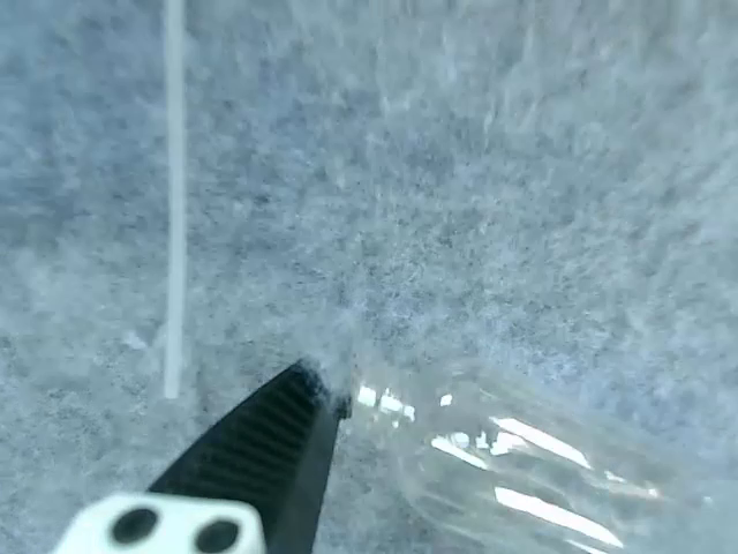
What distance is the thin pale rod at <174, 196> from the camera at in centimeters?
13.1

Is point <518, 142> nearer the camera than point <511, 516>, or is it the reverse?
point <518, 142>

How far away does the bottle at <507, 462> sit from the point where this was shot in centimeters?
14.9

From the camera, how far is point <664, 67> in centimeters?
11.5

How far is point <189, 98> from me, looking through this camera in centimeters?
12.2

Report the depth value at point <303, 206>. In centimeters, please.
13.1

